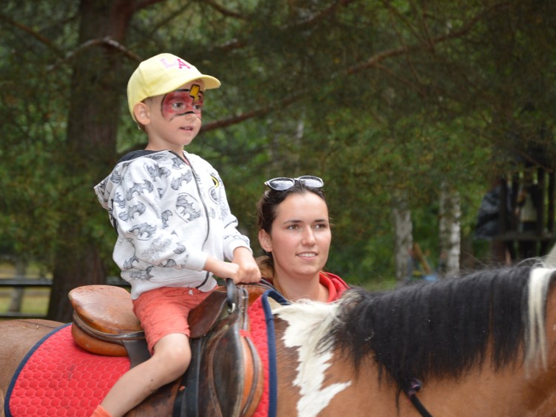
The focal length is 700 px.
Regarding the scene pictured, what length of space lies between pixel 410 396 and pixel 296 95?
5.14 m

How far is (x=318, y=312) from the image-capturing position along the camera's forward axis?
87.6 inches

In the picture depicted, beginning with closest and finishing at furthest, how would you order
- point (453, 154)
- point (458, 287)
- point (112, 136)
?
point (458, 287), point (453, 154), point (112, 136)

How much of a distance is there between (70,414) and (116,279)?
36.7 feet

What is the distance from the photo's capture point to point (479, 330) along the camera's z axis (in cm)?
189

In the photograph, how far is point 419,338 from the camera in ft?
6.37

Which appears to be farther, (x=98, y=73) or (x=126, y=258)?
(x=98, y=73)

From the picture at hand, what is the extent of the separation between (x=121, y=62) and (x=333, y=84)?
7.75 ft

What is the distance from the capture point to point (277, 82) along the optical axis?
271 inches

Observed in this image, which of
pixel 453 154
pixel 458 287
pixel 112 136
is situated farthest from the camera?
pixel 112 136

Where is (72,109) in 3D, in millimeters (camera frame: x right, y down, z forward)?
(-2131, -1029, 7215)

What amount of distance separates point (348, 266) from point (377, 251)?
3.72 feet

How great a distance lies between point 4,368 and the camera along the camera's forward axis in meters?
2.53

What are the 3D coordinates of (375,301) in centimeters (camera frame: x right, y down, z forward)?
(30, 28, 211)

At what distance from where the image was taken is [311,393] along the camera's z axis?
6.63 ft

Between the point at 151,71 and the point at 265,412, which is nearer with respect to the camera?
the point at 265,412

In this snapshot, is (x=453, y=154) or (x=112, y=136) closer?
(x=453, y=154)

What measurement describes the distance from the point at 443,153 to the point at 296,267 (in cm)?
395

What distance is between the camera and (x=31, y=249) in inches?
245

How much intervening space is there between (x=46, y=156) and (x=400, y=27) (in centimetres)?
374

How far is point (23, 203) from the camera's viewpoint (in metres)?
6.15

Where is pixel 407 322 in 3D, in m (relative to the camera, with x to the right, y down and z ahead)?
(0.37, 0.32, 1.98)

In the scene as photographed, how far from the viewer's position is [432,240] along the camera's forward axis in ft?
61.9
